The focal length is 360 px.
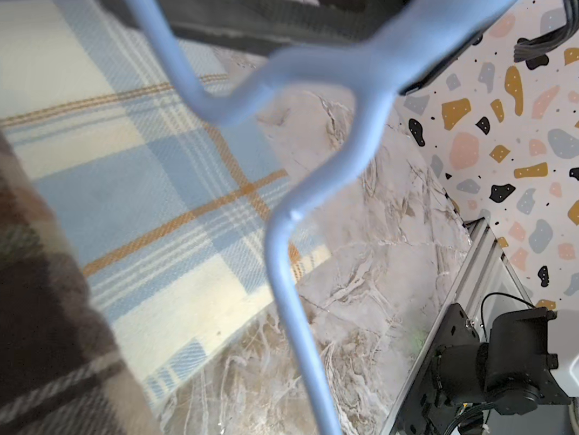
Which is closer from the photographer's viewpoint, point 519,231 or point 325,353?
point 325,353

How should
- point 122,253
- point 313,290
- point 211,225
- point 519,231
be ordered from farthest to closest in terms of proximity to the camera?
1. point 519,231
2. point 313,290
3. point 211,225
4. point 122,253

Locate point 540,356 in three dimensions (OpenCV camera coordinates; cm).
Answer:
(23.6, 12.2, 29.6)

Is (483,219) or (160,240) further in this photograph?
(483,219)

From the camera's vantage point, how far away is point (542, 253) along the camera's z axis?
57.0 cm

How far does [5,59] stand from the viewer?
26.8cm

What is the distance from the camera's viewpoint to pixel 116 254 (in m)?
0.260

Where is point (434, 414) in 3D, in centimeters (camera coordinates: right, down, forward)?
(16.2, 20.6, 36.6)

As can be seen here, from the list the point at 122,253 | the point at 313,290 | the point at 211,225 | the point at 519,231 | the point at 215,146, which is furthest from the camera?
the point at 519,231

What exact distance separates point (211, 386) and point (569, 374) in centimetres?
30.7

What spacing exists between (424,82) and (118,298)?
0.226m

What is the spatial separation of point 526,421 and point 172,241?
0.576m

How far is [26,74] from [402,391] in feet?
1.315

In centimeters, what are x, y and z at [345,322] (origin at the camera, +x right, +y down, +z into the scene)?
(6.0, 10.3, 36.4)

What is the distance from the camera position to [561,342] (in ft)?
0.942

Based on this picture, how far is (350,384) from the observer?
34.2 centimetres

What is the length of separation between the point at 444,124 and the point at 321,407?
1.998ft

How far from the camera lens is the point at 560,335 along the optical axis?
0.291 meters

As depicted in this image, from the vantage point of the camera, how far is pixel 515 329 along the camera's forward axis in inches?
12.89

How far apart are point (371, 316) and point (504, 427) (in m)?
0.289

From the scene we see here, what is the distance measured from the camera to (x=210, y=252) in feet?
0.962

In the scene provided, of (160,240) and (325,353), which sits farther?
(325,353)

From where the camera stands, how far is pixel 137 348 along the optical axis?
0.806 feet
